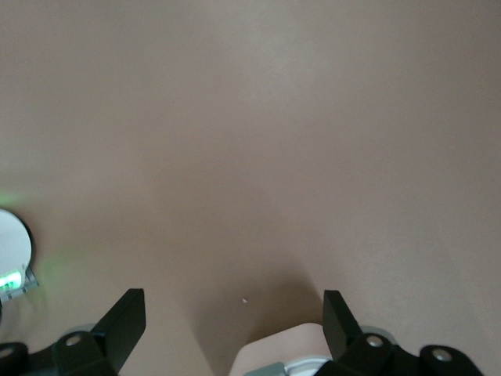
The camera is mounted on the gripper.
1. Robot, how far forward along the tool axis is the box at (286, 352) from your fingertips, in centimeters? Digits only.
27.7
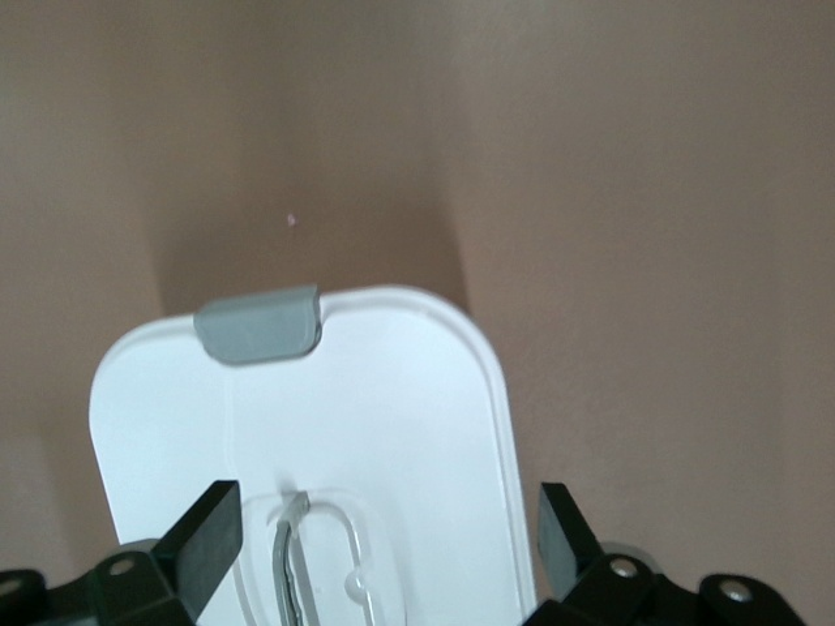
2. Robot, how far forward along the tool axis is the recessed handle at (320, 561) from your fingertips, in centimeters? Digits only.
11.1
